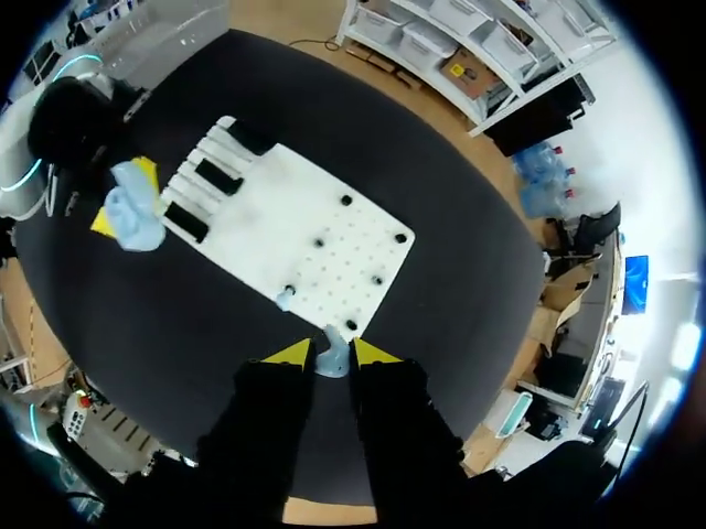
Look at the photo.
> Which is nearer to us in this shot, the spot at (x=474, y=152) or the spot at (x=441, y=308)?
spot at (x=441, y=308)
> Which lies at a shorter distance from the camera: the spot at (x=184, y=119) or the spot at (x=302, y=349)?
spot at (x=302, y=349)
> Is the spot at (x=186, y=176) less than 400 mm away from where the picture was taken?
Yes
